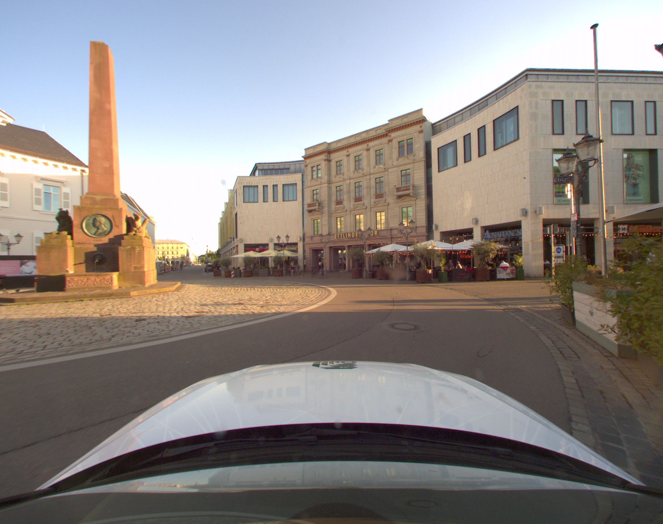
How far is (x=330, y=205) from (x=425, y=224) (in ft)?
42.4

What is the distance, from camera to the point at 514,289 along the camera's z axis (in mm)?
12673

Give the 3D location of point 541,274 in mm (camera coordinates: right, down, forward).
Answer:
(5228, 308, 6747)

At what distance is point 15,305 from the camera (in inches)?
356

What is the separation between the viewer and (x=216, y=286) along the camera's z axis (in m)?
16.0

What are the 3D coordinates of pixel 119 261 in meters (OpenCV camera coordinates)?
(-9.29, -0.04, 11.82)

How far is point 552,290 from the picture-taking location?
6.85 meters

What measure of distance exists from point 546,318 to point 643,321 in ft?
13.0

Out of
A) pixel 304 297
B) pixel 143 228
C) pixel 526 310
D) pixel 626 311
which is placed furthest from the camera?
pixel 143 228

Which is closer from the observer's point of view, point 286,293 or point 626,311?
point 626,311

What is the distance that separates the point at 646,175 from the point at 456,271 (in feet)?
56.3

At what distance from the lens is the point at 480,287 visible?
13.8 meters

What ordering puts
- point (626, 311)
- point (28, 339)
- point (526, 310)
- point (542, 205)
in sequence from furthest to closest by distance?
point (542, 205), point (526, 310), point (28, 339), point (626, 311)

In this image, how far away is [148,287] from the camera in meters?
12.3

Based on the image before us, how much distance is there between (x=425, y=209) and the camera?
28997 mm

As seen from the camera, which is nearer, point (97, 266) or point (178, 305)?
point (178, 305)

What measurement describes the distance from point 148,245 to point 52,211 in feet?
91.9

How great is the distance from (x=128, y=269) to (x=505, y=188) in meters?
25.3

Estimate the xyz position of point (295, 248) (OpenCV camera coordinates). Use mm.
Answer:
(-5253, -1996, 39133)

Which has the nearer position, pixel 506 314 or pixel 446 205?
pixel 506 314

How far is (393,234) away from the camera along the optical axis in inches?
1194

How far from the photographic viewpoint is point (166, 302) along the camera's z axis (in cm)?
943

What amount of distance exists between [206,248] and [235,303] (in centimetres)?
3714
